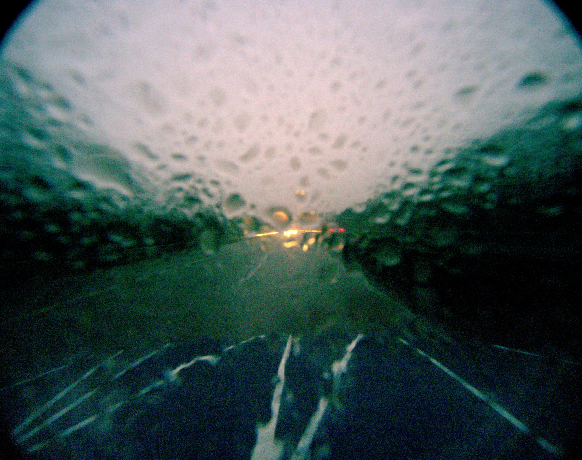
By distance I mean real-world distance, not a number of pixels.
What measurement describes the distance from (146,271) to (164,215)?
35.7 metres

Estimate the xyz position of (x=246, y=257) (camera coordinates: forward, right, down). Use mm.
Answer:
(12976, -2883, 1600)

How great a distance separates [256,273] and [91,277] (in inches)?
270

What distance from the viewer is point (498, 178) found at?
36.3 metres

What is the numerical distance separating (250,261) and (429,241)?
329 inches

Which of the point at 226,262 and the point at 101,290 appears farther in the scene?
the point at 226,262

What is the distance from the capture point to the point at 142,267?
34.8 feet

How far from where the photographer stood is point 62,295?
5.98 meters

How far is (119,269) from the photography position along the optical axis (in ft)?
33.7

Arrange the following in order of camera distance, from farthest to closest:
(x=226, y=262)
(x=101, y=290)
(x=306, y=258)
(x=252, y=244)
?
(x=252, y=244) → (x=226, y=262) → (x=306, y=258) → (x=101, y=290)

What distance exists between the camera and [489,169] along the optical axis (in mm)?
41775

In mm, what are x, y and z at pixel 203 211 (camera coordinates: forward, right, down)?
(51147, -22087, -5180)

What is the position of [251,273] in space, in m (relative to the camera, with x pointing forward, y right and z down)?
(8.08, -1.61, 1.62)

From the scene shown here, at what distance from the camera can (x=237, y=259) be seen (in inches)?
476

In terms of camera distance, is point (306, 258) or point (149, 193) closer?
point (306, 258)

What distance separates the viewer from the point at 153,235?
41589 millimetres

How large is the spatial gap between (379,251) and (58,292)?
11.4 m

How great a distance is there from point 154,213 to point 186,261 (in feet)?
117

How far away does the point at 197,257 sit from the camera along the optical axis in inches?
563

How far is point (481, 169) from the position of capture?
37.6 metres

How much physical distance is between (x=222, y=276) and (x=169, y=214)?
3727 centimetres

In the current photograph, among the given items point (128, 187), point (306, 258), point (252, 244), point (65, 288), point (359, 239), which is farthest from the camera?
point (128, 187)
